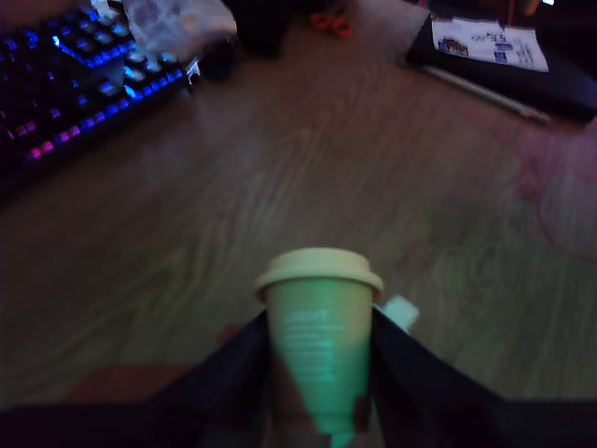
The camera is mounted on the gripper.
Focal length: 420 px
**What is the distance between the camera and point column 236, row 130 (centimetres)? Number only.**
38.6

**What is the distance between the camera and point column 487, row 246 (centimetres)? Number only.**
33.2

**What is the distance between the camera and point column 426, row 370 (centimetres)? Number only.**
8.7

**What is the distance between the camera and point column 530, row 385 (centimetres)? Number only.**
26.4

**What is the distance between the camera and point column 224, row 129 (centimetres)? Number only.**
38.5

